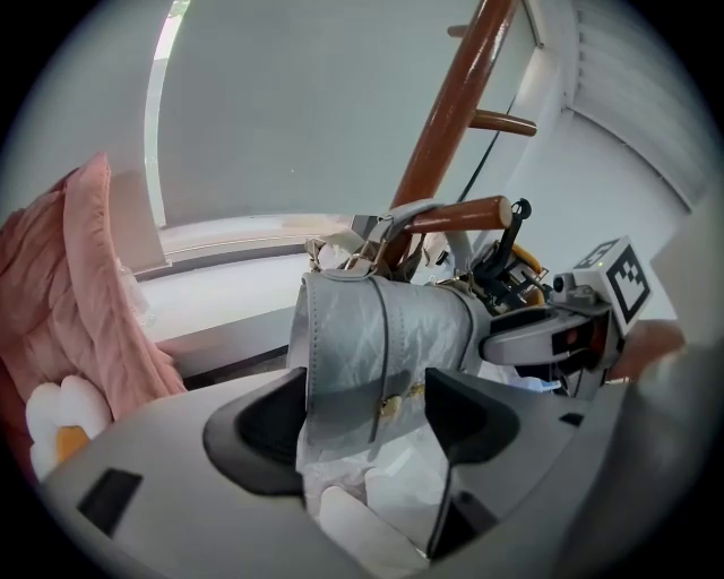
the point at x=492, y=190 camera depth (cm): 103.5
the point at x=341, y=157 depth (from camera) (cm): 48.9
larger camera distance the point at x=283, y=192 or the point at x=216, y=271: point at x=216, y=271
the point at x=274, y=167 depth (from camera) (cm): 39.6
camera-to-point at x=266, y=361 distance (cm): 73.9
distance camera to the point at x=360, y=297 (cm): 10.7
